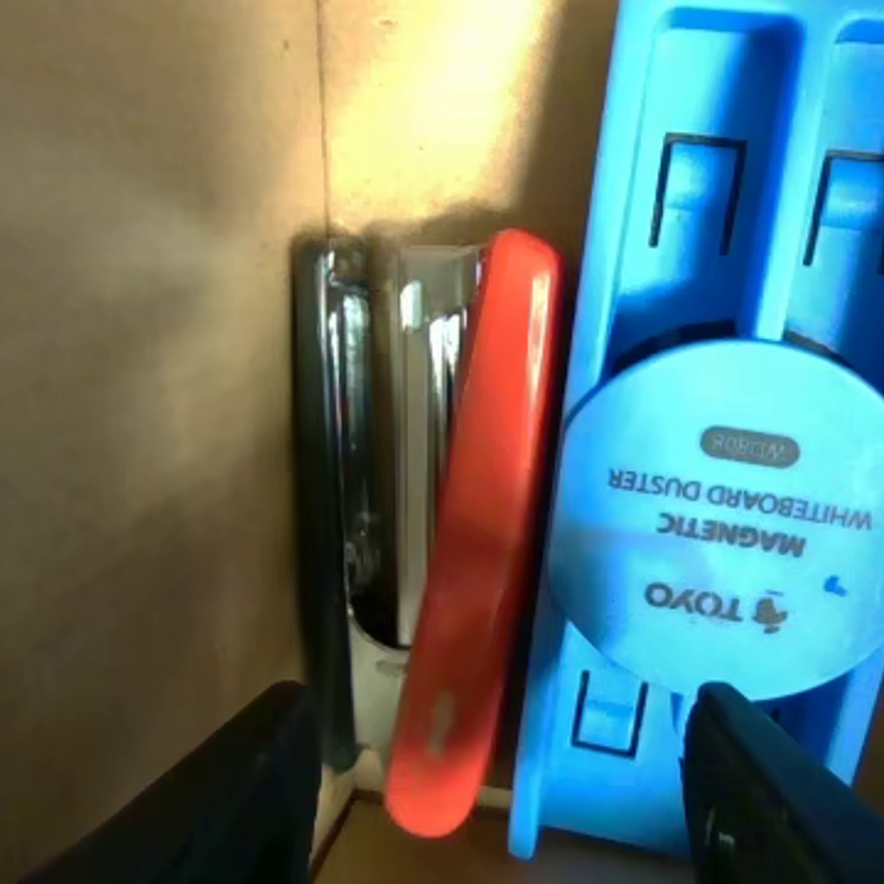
Straight-line distance, gripper fingertips to the blue magnetic whiteboard duster located at (x=777, y=369)? Roughly is fine. Answer: 0.06 m
how far is the red-and-chrome stapler located at (x=448, y=553) away from the gripper tips
Roughly is fine. Answer: 0.03 m
